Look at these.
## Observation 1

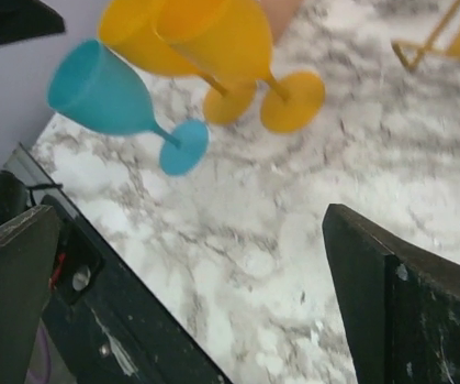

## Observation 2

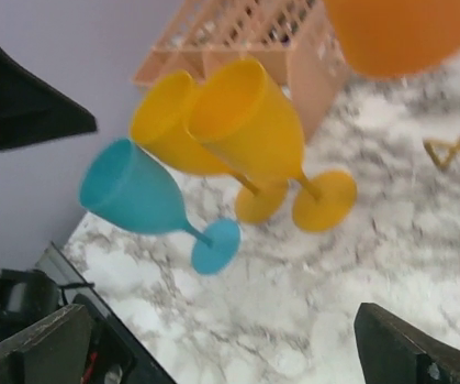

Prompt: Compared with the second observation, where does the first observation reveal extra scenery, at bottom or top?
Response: Bottom

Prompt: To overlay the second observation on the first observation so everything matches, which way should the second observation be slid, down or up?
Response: Up

